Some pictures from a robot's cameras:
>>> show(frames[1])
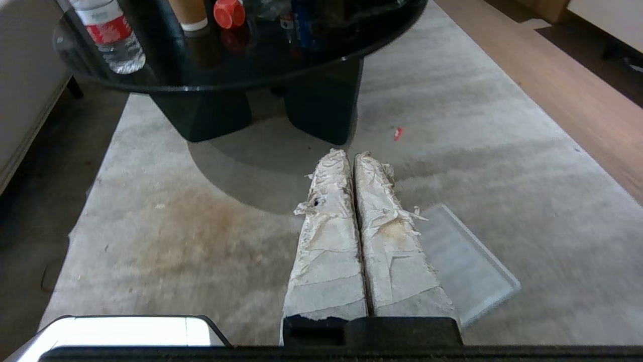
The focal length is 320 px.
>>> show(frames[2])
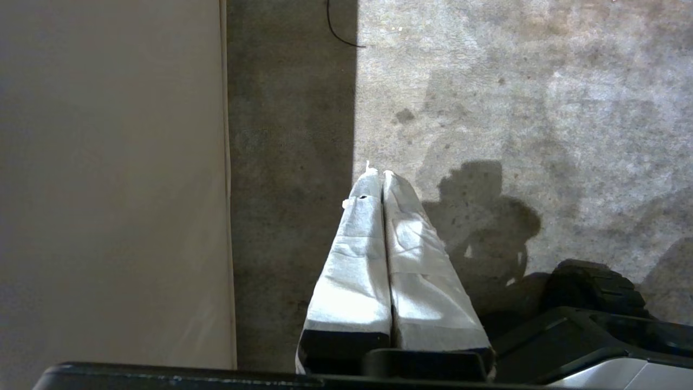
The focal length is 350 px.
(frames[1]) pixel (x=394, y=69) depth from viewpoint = 133 centimetres
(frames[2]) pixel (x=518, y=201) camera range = 51 centimetres
